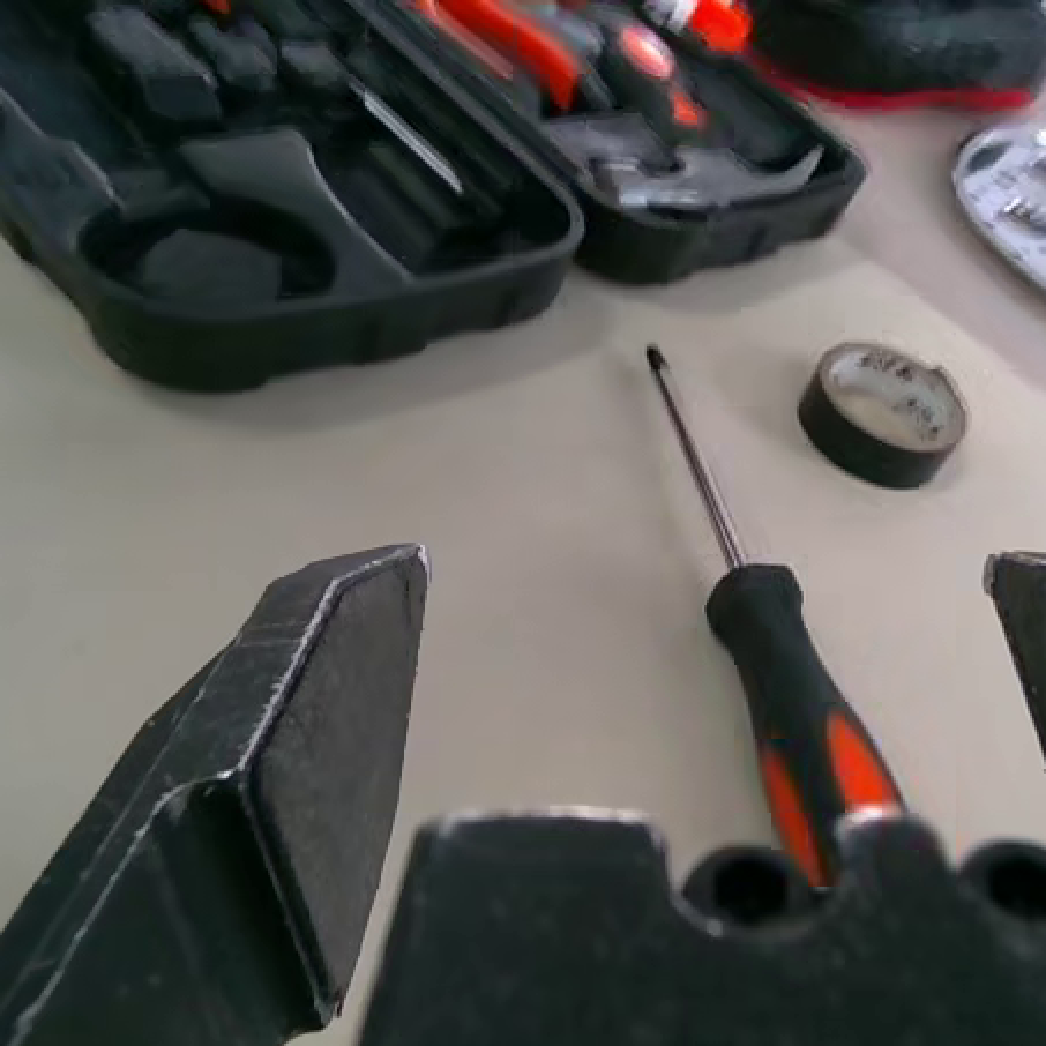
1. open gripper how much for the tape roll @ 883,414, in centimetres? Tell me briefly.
The width of the tape roll @ 883,414 is 4.9 centimetres.
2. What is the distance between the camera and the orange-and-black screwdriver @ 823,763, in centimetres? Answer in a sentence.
In this image, the depth of the orange-and-black screwdriver @ 823,763 is roughly 19.3 centimetres.
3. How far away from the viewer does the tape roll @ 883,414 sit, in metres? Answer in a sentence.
Measured from the camera, the tape roll @ 883,414 is 0.288 metres away.
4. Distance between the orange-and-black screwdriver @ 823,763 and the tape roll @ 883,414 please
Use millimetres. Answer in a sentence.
The segment joining the orange-and-black screwdriver @ 823,763 and the tape roll @ 883,414 has a length of 134 millimetres.
